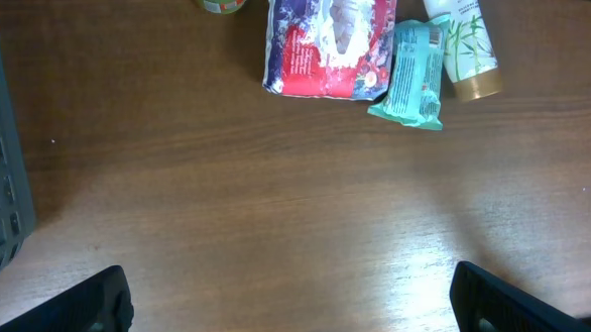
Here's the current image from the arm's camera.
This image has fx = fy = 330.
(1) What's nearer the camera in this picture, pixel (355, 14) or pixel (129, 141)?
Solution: Pixel (355, 14).
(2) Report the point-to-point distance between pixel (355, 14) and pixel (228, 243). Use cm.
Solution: Roughly 29.0 centimeters.
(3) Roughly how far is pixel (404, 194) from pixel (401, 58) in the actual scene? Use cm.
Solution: Roughly 16.9 centimeters.
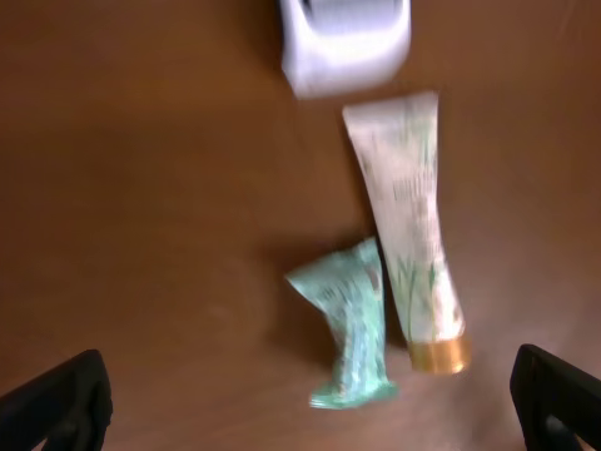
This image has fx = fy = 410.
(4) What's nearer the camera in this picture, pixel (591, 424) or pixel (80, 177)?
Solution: Pixel (591, 424).
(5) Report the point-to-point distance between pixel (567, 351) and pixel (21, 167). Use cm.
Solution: Roughly 46.2 centimeters.
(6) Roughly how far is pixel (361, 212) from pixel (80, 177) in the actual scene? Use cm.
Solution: Roughly 20.0 centimeters.
